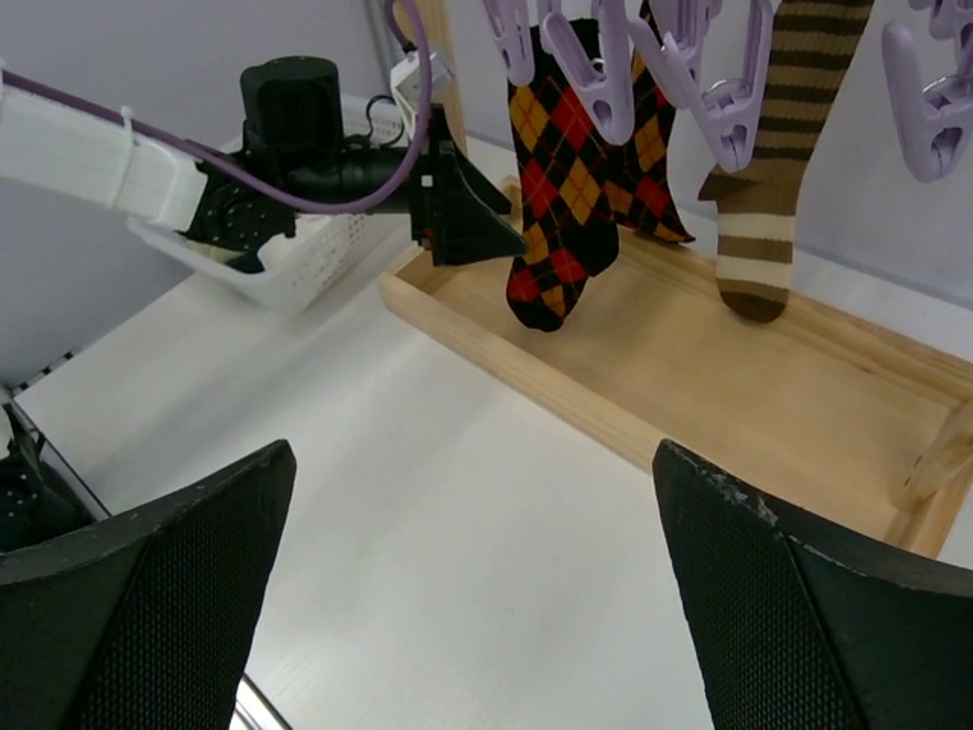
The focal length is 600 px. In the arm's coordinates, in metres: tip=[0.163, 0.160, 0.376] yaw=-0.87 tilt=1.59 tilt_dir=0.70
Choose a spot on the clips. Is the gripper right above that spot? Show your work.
Clips: pixel (586, 69)
Going straight down, the gripper lands: below the image
Gap right in the image ≈ 0.049 m
Gap up in the image ≈ 0.177 m
Image right, in the arm's axes = (cos(yaw), sin(yaw)) = (cos(-0.87), sin(-0.87)) = (0.645, -0.764)
Image up, in the arm's axes = (-sin(yaw), cos(yaw)) = (0.764, 0.645)
Move = gap right × image right + gap up × image up = 0.049 × (0.645, -0.764) + 0.177 × (0.764, 0.645) = (0.167, 0.077) m
New position = tip + move = (0.163, 0.160) + (0.167, 0.077) = (0.330, 0.237) m
Distance to move = √(0.167² + 0.077²) = 0.184 m
Lined up (within 0.02 m)? 0.184 ≥ 0.02, so no
